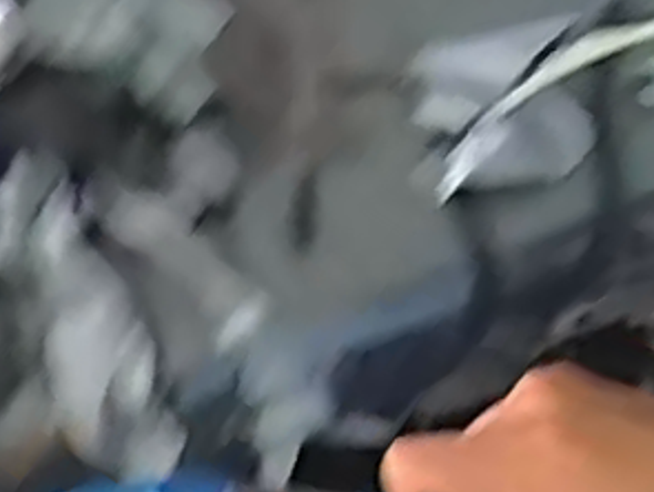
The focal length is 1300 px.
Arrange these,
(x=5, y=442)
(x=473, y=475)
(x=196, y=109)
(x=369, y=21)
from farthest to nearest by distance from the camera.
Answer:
1. (x=369, y=21)
2. (x=196, y=109)
3. (x=5, y=442)
4. (x=473, y=475)

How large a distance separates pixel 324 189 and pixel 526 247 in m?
0.083

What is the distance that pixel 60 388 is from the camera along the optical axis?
44.7 centimetres

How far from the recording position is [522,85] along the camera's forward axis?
0.500 meters

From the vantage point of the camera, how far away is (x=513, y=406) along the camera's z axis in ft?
1.171

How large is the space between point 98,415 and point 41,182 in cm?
8.6

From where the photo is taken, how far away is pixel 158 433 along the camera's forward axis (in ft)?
1.471

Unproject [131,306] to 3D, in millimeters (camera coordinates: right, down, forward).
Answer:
(-68, 21, 451)

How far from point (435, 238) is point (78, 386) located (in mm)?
142

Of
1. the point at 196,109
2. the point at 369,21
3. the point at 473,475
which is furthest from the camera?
the point at 369,21

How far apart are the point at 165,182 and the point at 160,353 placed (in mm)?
64

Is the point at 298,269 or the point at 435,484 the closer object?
the point at 435,484

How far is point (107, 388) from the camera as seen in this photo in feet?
1.467

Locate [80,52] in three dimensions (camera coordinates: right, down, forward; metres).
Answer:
(-0.093, -0.073, 0.490)

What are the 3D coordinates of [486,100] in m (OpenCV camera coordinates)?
(0.060, -0.055, 0.502)

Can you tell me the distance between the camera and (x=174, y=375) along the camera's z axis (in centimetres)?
46.3

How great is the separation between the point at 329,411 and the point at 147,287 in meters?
0.090

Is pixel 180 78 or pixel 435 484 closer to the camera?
pixel 435 484

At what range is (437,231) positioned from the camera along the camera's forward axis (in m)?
0.484

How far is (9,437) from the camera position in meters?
0.444

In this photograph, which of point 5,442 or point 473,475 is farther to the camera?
point 5,442

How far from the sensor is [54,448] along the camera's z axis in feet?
1.461

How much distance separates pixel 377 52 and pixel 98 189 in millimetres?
1019
